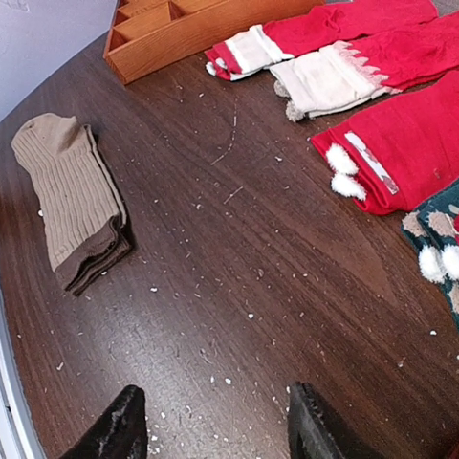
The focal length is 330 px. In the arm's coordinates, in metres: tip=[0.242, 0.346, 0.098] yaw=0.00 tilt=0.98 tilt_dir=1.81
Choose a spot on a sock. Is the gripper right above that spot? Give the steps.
Sock: at (55, 148)
Where the gripper would land: (271, 398)
Error right in the image ~ -0.211 m
Error up in the image ~ 0.248 m
Image right, in the arm's axes = (cos(yaw), sin(yaw)) = (cos(0.00), sin(0.00)) = (1.000, 0.000)
Image up, in the arm's axes = (-sin(yaw), cos(yaw)) = (0.000, 1.000)
Move = error right * image right + error up * image up = -0.211 * (1.000, 0.000) + 0.248 * (0.000, 1.000) = (-0.211, 0.248) m
Goal = tip + move = (0.242, 0.346) + (-0.211, 0.248) = (0.031, 0.594) m
Distance to move = sqrt((-0.211)**2 + 0.248**2) = 0.326 m
Lined up (within 0.02 m)? 0.326 >= 0.02, so no
